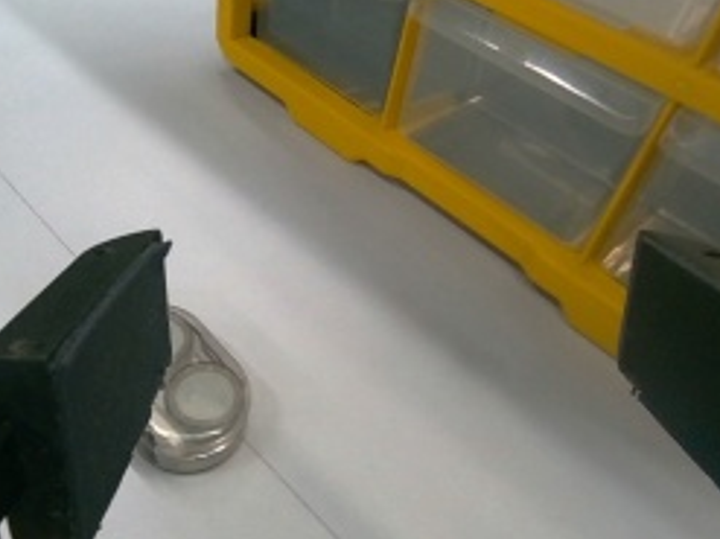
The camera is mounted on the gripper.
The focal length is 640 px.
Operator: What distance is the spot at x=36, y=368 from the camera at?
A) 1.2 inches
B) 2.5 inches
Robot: B
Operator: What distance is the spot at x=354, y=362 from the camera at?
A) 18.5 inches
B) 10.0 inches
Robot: B
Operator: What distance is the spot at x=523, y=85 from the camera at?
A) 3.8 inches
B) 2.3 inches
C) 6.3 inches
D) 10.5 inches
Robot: D
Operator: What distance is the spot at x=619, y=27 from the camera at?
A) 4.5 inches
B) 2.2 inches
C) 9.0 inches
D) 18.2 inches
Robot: C
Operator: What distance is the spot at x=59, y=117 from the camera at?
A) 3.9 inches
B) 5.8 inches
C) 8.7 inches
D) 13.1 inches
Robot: D
